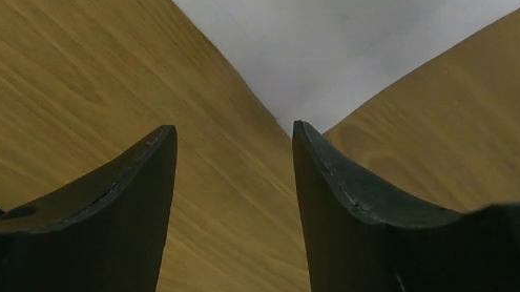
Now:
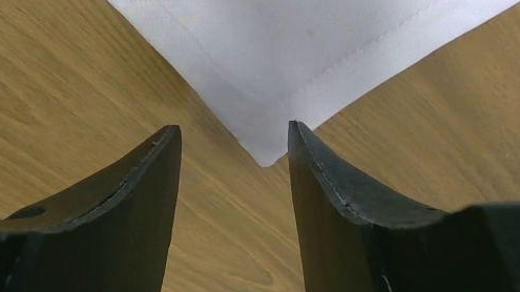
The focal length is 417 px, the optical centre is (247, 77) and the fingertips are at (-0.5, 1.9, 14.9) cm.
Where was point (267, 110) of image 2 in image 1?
[304, 92]
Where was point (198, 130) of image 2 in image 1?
[241, 111]
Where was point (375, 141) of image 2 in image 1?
[414, 127]
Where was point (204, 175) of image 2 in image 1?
[248, 156]
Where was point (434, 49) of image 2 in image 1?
[469, 35]
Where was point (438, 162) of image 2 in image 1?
[483, 153]
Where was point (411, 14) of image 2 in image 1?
out of view
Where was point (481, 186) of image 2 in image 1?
out of view
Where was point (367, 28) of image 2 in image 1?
[401, 13]
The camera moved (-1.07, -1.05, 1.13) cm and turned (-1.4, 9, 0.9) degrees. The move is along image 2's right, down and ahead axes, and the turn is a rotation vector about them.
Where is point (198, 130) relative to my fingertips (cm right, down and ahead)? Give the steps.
Match in image 1: (241, 111)
Lens distortion: small
Without the rotation = (241, 111) rotated by (1.4, -9, -0.9) degrees = (175, 102)
Shift in y = 102 − 130 = -28 px
Pixels from centre = 102 − 77 = 25 px
Depth = (focal length × move down − pixels from centre × move ahead) ÷ shift = (417 × (-1.05) − 25 × 1.13) ÷ (-28) = (-437.85 − 28.25) ÷ (-28) = -466.1 ÷ (-28) = 16.6 cm
Right of the camera = (x − centre x) × depth ÷ focal length = (198 − 247) × 16.6 ÷ 417 = -2.0 cm
Down from the camera = (y − centre y) × depth ÷ focal length = (130 − 77) × 16.6 ÷ 417 = 2.1 cm
Offset = (right, down, depth) − fingertips = (-2.0, 2.1, 16.6) − (-0.5, 1.9, 14.9) = (-1.5, 0.2, 1.7) cm
Would the fingertips close on that exact spot? maybe
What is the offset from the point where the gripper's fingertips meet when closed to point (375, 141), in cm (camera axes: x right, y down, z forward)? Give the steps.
Match in image 1: (414, 127)
Lens distortion: small
Without the rotation = (414, 127) rotated by (1.4, -9, -0.9) degrees = (342, 113)
Shift in x = 342 − 375 = -33 px
Pixels from centre = 342 − 247 = 95 px
Depth = (focal length × move right − pixels from centre × move ahead) ÷ shift = (417 × (-1.07) − 95 × 1.13) ÷ (-33) = (-446.19 − 107.35) ÷ (-33) = -553.54 ÷ (-33) = 16.8 cm
Right of the camera = (x − centre x) × depth ÷ focal length = (375 − 247) × 16.8 ÷ 417 = 5.2 cm
Down from the camera = (y − centre y) × depth ÷ focal length = (141 − 77) × 16.8 ÷ 417 = 2.6 cm
Offset = (right, down, depth) − fingertips = (5.2, 2.6, 16.8) − (-0.5, 1.9, 14.9) = (5.7, 0.7, 1.9) cm
Would the fingertips close on that exact spot? no
